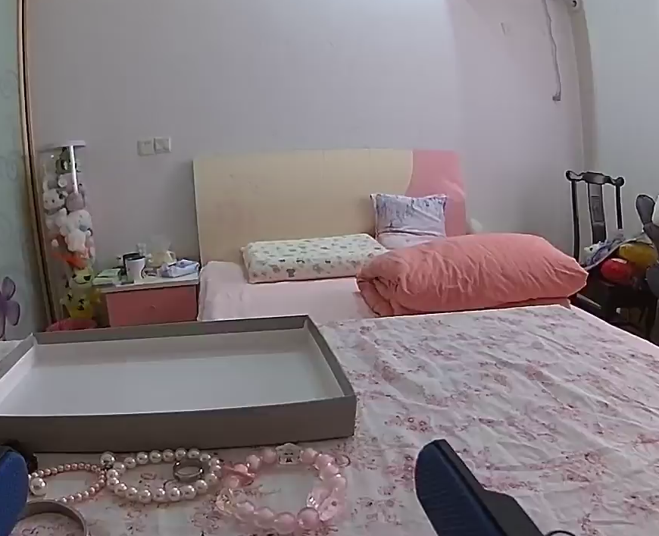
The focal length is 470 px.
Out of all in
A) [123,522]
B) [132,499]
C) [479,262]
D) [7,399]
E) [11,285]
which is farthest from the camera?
[11,285]

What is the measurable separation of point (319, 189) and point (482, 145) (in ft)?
3.585

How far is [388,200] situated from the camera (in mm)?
2406

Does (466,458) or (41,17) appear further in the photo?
(41,17)

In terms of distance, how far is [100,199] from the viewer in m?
2.233

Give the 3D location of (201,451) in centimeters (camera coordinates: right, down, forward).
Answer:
(-8.9, 13.3, 31.1)

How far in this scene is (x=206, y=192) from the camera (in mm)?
2299

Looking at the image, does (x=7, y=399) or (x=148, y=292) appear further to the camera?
(x=148, y=292)

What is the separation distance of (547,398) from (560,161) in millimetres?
2965

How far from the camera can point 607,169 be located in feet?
8.856

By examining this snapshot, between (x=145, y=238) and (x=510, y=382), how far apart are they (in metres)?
2.235

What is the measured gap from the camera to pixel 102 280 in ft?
6.658

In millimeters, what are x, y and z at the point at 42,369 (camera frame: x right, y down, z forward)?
(-313, 109, 435)

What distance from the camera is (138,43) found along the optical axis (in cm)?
213.5

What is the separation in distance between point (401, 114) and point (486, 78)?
0.672 meters

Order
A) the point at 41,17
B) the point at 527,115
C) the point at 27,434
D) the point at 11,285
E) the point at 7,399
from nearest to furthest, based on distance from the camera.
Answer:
the point at 27,434
the point at 7,399
the point at 11,285
the point at 41,17
the point at 527,115

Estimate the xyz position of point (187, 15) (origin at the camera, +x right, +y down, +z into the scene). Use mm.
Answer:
(-679, -1376, 2170)

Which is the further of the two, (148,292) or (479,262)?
(148,292)

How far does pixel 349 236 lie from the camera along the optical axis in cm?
240.1

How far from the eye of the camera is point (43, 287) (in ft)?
7.123

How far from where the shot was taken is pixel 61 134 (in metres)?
2.116

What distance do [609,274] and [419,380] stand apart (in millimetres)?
2131

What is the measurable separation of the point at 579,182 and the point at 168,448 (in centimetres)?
276.6
